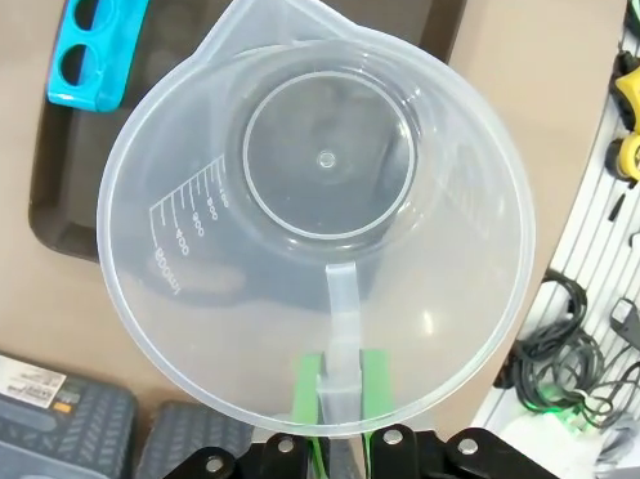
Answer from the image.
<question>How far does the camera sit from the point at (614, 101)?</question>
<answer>52.0 centimeters</answer>
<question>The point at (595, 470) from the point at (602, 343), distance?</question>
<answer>34.2 centimeters</answer>
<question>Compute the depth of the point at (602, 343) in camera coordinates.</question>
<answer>65.2 centimeters</answer>
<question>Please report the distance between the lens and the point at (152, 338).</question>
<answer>10.9 centimeters</answer>
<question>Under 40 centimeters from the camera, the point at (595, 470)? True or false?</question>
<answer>False</answer>
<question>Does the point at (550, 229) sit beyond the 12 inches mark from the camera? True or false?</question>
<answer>True</answer>
